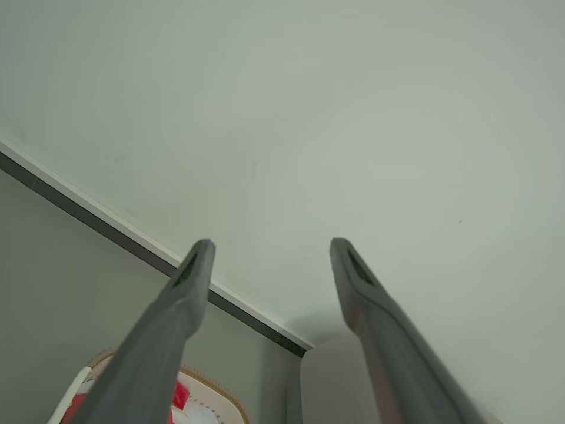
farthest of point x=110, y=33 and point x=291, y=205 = point x=291, y=205
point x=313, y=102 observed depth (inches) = 19.8
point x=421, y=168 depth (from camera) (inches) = 22.5
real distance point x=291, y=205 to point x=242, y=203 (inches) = 4.1
